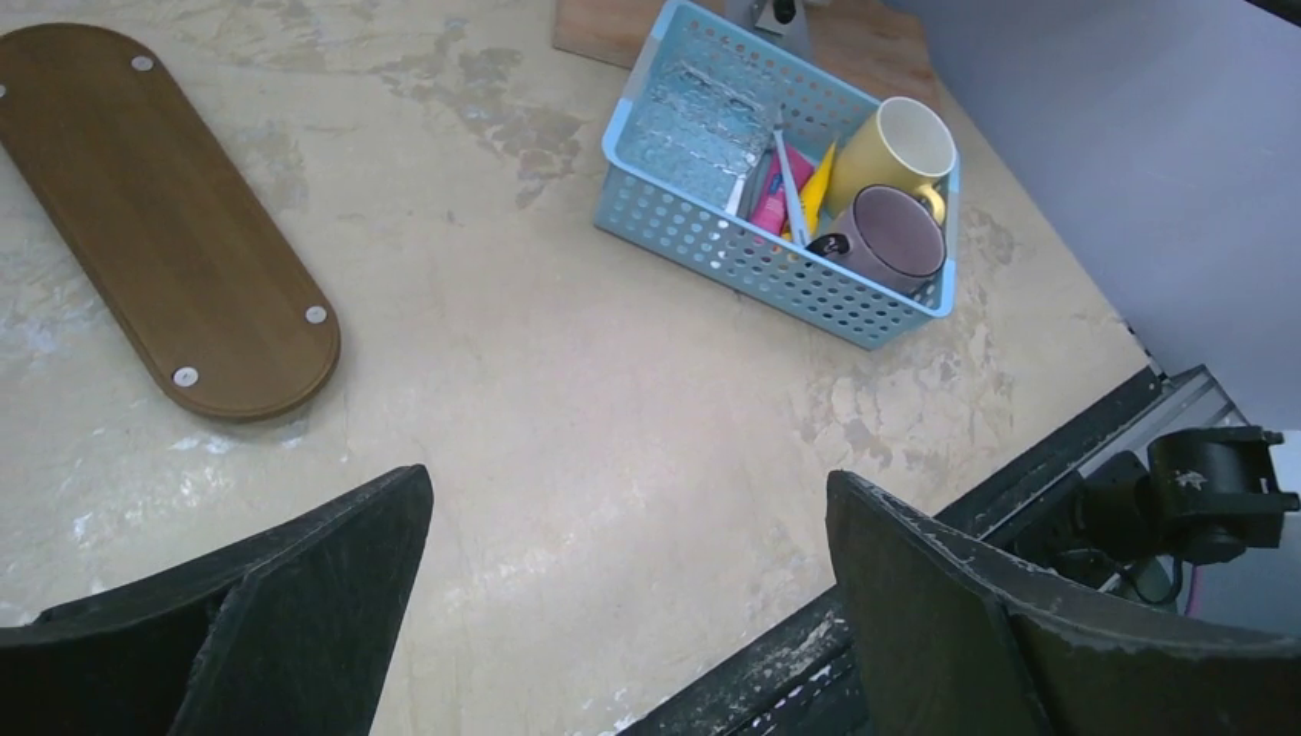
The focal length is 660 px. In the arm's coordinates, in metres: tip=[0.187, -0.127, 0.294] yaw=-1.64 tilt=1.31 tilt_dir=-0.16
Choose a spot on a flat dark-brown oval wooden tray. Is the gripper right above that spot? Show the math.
Flat dark-brown oval wooden tray: pixel (161, 215)
Where the gripper would land: (492, 615)
Gap right in the picture ≈ -0.228 m
Gap up in the picture ≈ 0.218 m
Picture right, in the arm's axes = (cos(yaw), sin(yaw)) = (cos(-1.64), sin(-1.64)) = (-0.069, -0.998)
Picture up, in the arm's axes = (-sin(yaw), cos(yaw)) = (0.998, -0.069)
Move = gap right × picture right + gap up × picture up = -0.228 × (-0.069, -0.998) + 0.218 × (0.998, -0.069) = (0.233, 0.213) m
Goal = tip + move = (0.187, -0.127) + (0.233, 0.213) = (0.420, 0.086) m
Length of the move = √(0.233² + 0.213²) = 0.316 m
Lined up (within 0.02 m)? 0.316 ≥ 0.02, so no
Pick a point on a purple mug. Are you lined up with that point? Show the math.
Purple mug: pixel (887, 238)
Where the gripper would land: (492, 615)
Gap right in the picture ≈ 0.266 m
Gap up in the picture ≈ 0.283 m
Picture right, in the arm's axes = (cos(yaw), sin(yaw)) = (cos(-1.64), sin(-1.64)) = (-0.069, -0.998)
Picture up, in the arm's axes = (-sin(yaw), cos(yaw)) = (0.998, -0.069)
Move = gap right × picture right + gap up × picture up = 0.266 × (-0.069, -0.998) + 0.283 × (0.998, -0.069) = (0.264, -0.285) m
Goal = tip + move = (0.187, -0.127) + (0.264, -0.285) = (0.451, -0.412) m
Length of the move = √(0.264² + (-0.285)²) = 0.388 m
Lined up (within 0.02 m)? 0.388 ≥ 0.02, so no
